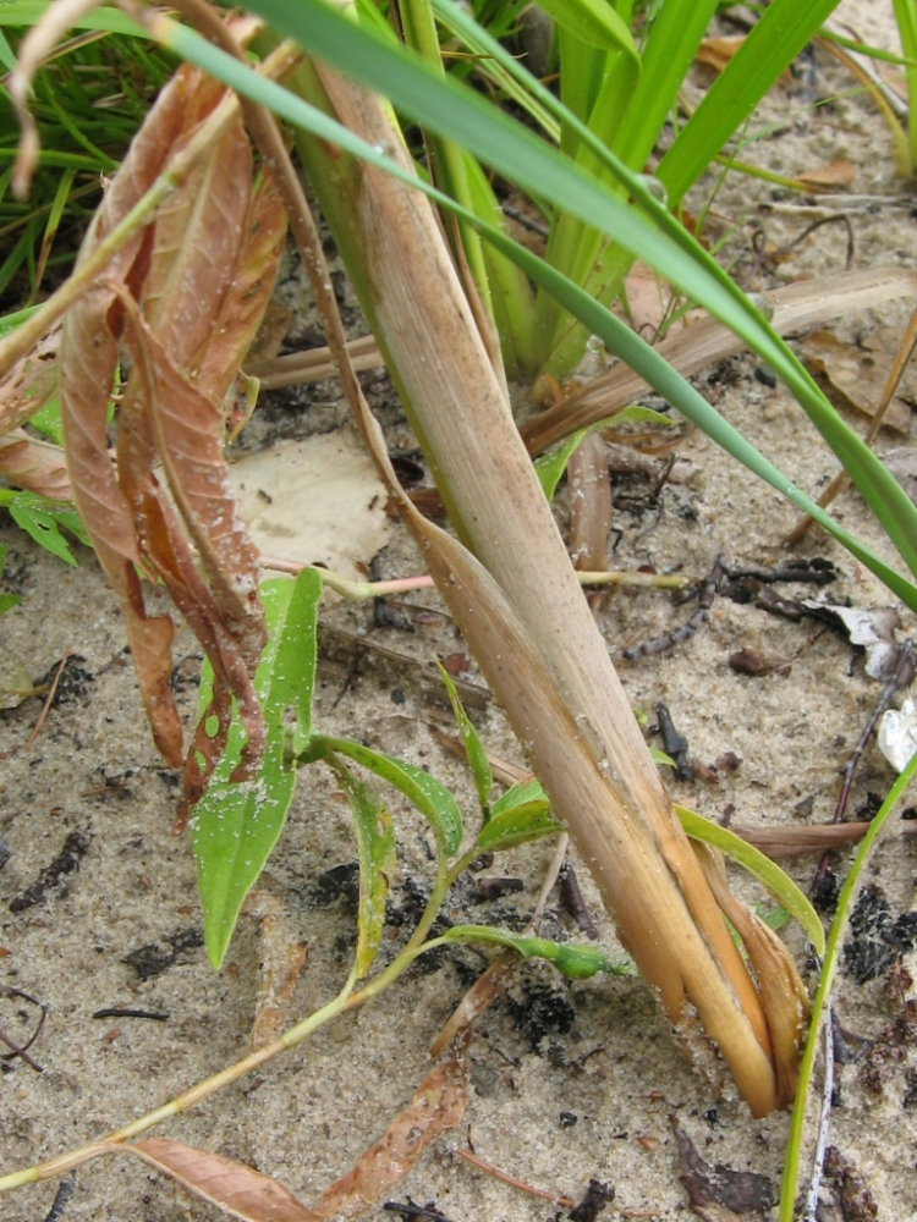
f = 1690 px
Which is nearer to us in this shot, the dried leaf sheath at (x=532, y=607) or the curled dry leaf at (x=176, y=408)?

curled dry leaf

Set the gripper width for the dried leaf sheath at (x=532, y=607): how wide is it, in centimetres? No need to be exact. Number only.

2

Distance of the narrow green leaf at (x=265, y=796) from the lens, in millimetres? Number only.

320

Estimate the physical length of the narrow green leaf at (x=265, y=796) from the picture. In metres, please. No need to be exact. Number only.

0.08

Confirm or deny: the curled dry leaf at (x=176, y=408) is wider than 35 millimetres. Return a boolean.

False

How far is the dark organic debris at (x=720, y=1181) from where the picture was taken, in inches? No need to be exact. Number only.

13

